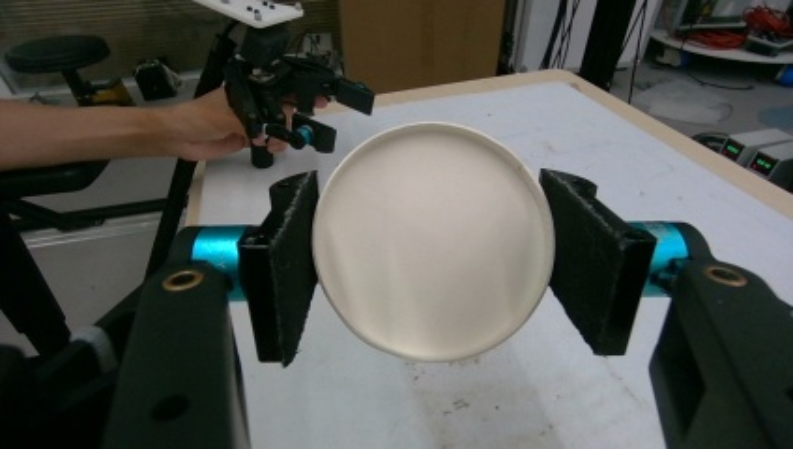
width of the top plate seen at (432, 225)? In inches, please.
about 2.1 inches

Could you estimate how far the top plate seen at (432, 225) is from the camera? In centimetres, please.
about 9.0 centimetres

